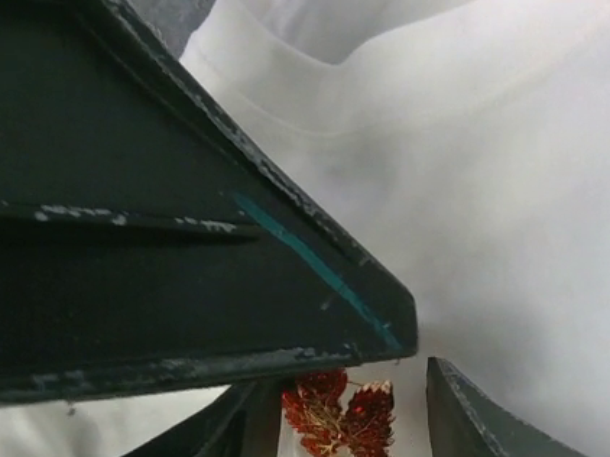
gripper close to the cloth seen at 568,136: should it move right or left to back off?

left

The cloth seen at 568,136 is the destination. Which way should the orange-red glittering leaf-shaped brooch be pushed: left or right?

right

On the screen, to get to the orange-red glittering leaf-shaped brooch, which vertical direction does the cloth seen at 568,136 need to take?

down

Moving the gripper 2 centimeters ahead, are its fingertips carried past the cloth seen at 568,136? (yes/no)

No

